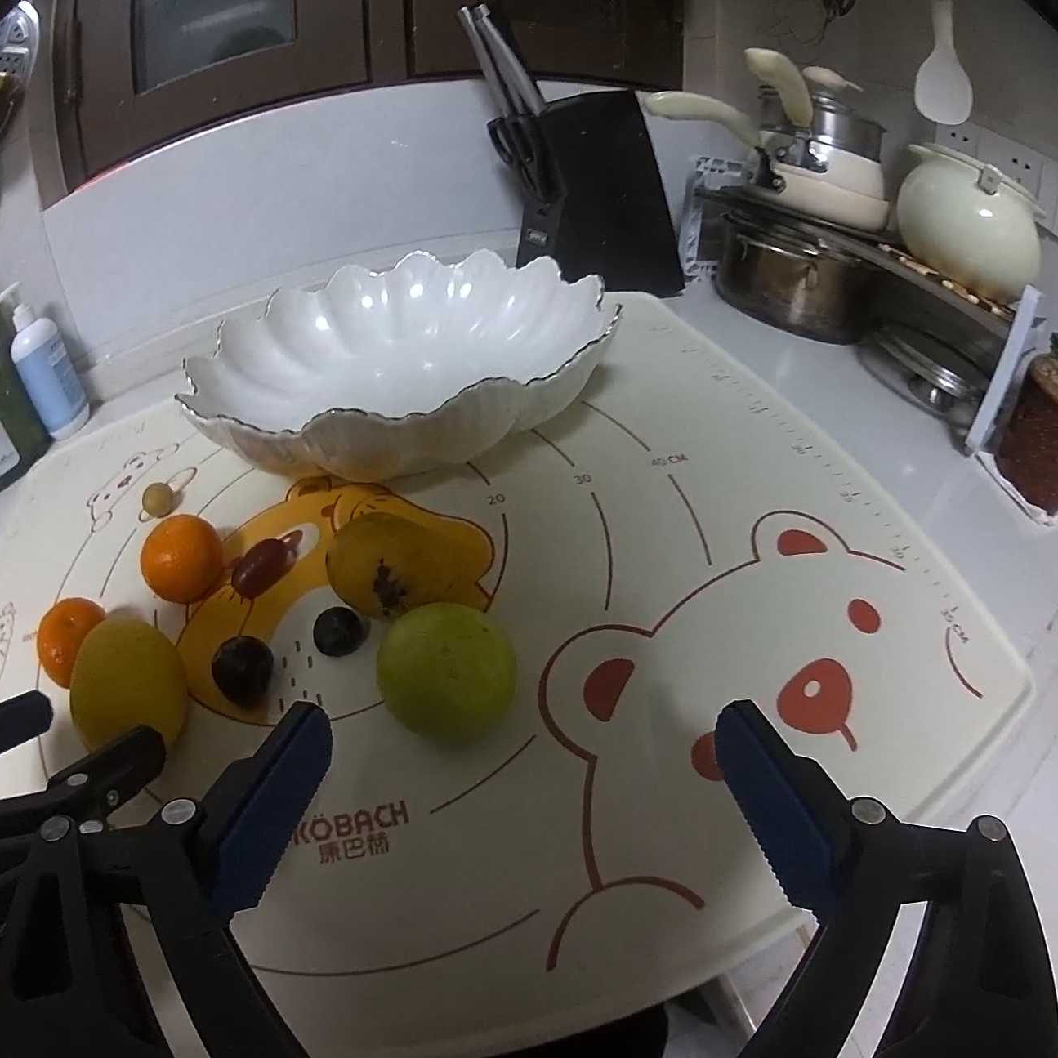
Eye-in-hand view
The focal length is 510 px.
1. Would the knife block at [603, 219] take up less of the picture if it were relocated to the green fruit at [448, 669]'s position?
no
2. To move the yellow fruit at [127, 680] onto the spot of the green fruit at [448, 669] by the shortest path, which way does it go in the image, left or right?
right
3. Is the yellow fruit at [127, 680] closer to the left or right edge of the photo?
left
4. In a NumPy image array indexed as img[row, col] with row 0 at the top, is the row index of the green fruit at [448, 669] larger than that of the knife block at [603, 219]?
yes
